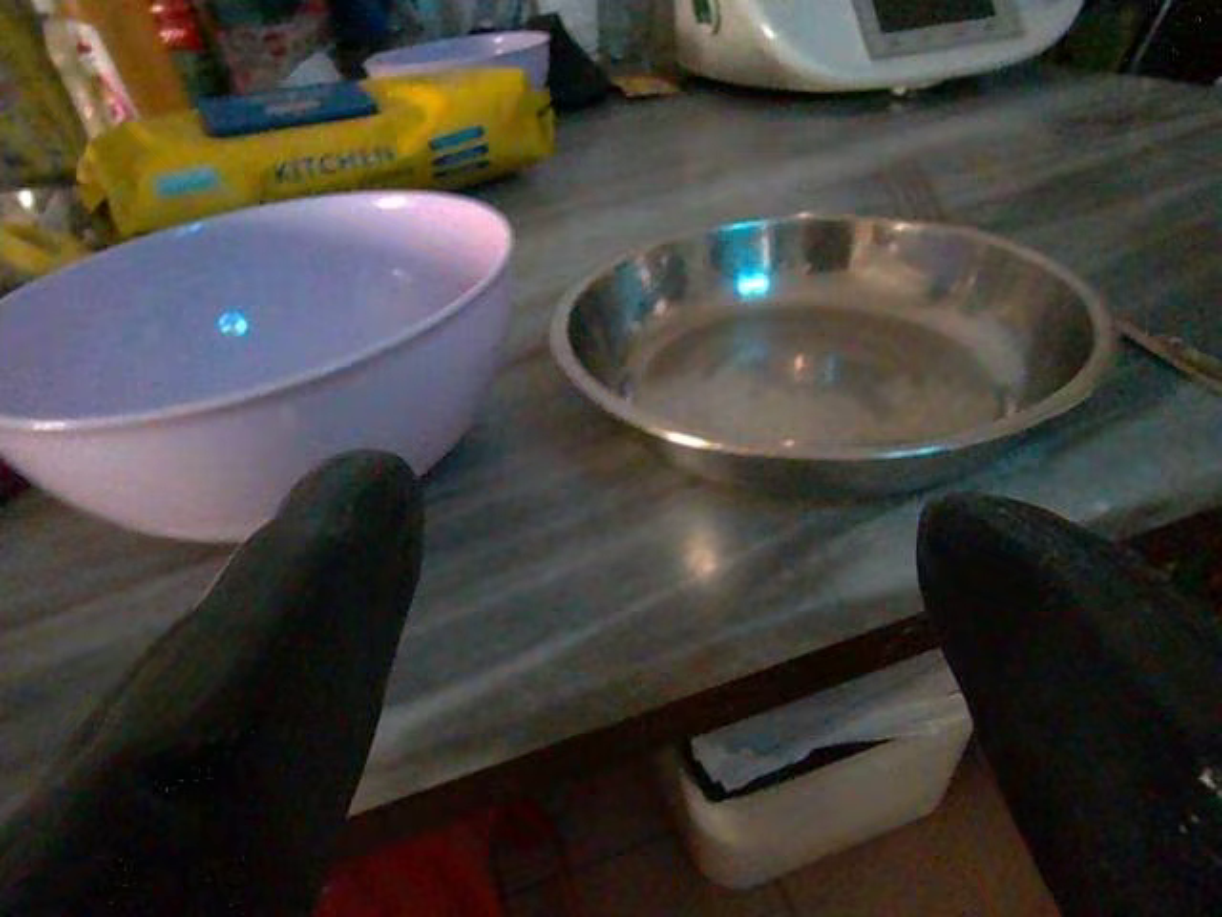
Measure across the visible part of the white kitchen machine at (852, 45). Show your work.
Real size ≈ 26.5 cm
Opposite edges: (678, 45), (1047, 45)
Size in pixels = 1047 − 678 = 369 px
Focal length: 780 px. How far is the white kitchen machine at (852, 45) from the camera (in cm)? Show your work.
Depth = focal length × real size / size in pixels = 780 × 26.5 / 369 = 56.0 cm
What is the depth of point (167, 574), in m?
0.215
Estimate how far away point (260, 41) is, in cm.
54.0
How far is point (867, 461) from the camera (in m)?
0.183
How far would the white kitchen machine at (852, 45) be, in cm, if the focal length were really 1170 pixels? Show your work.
Depth = focal length × real size / size in pixels = 1170 × 26.5 / 369 = 84.0 cm
